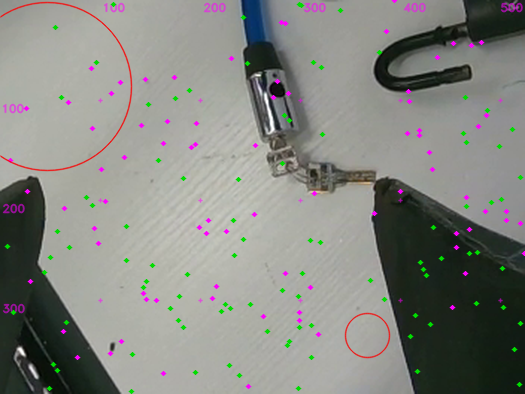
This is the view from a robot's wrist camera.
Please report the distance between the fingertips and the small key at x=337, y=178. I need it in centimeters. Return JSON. {"estimate_cm": 20.8}
